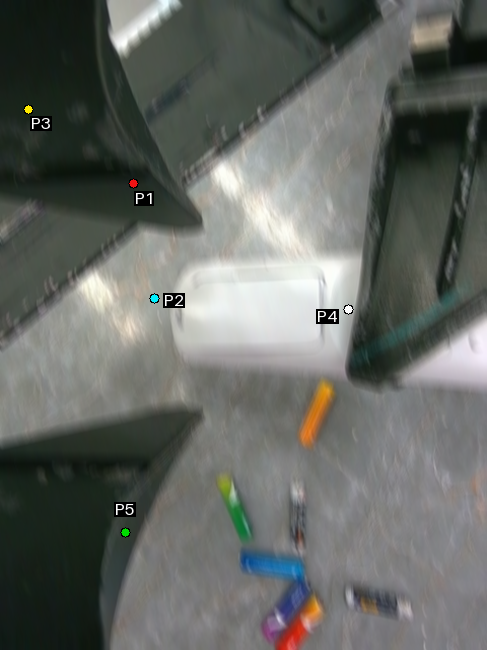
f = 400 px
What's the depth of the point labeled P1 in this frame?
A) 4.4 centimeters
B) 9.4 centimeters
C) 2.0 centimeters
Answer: B) 9.4 centimeters
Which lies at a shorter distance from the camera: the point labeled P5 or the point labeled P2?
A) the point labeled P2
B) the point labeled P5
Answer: B) the point labeled P5
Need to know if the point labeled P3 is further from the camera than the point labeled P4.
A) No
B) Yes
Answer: A) No
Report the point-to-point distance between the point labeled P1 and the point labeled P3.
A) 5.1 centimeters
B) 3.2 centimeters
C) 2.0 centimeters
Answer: B) 3.2 centimeters
